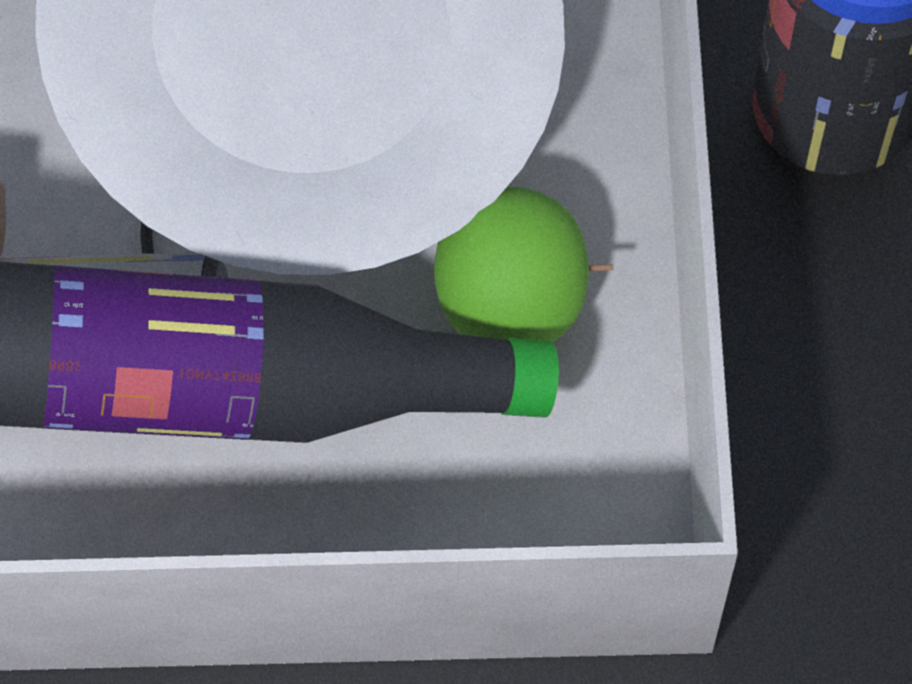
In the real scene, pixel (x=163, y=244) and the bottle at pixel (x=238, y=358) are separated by 16 cm, point to point.
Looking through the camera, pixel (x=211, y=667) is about 81 cm away.
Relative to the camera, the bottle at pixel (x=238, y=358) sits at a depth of 74 cm.
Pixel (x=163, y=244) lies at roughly 88 cm from the camera.
